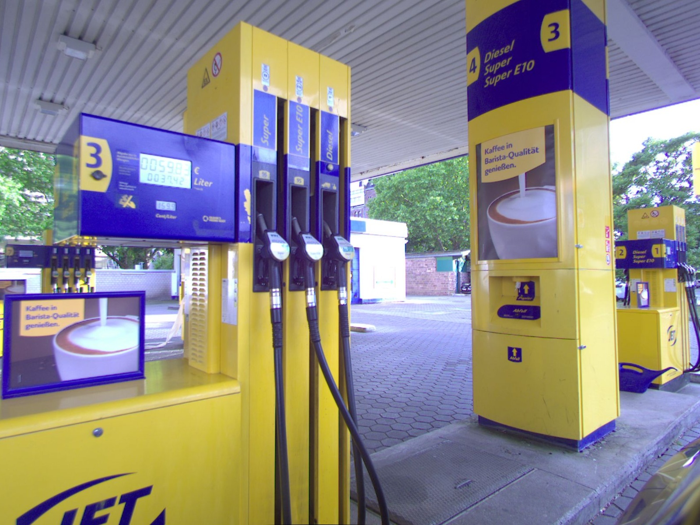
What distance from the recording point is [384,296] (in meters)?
24.7

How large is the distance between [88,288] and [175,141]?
298 inches

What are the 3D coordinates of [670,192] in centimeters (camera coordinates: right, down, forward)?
(1585, -334, 2271)

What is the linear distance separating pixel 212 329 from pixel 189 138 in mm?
7786

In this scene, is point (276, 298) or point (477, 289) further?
point (276, 298)

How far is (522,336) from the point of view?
36.9 ft

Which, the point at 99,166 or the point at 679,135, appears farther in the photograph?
the point at 679,135

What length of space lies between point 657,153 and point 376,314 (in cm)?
1752

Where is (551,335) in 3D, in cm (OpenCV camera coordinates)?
(516, 181, 1158)

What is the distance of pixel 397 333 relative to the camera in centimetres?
1086

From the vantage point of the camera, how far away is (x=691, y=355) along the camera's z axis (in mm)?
8889

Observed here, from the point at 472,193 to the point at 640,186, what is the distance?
25427mm

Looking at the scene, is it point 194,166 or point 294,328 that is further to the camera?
point 294,328

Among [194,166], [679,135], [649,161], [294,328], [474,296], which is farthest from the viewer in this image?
[649,161]

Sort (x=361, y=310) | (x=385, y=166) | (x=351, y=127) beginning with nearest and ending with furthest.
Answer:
(x=351, y=127) < (x=385, y=166) < (x=361, y=310)

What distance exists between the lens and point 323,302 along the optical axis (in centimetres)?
1070

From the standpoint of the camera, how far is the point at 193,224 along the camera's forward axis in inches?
50.4

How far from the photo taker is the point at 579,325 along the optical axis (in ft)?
47.9

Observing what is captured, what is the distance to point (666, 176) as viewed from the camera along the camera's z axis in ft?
78.0

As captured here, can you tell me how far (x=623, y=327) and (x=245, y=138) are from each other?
5.72 meters

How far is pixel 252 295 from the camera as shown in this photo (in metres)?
20.5

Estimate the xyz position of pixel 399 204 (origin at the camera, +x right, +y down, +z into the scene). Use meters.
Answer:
(4.40, -5.10, 39.71)

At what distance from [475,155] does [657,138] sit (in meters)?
25.7
